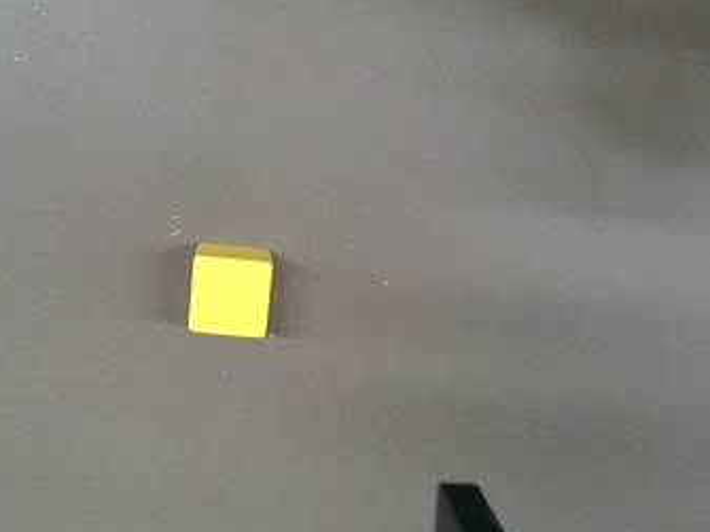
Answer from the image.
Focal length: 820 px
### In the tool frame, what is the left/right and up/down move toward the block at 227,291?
left: 0.5 cm / down: 3.6 cm

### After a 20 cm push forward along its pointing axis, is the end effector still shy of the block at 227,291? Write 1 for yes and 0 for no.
1

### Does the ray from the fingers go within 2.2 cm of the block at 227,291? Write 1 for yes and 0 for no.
0

